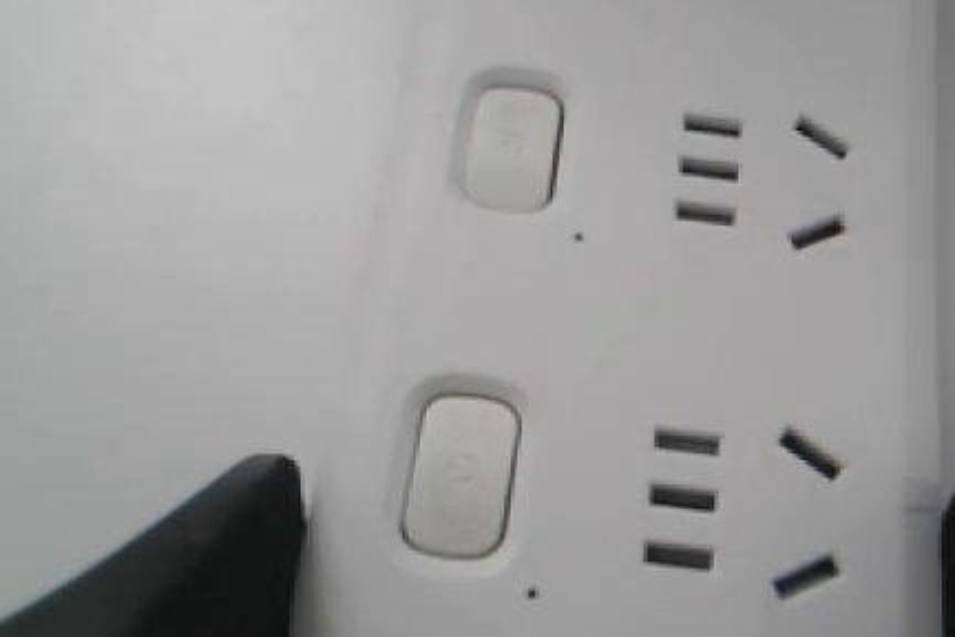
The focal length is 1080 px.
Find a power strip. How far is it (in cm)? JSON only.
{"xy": [615, 580], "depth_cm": 10.6}
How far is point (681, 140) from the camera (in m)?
0.125
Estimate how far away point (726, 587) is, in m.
0.107
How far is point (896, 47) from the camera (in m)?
0.133
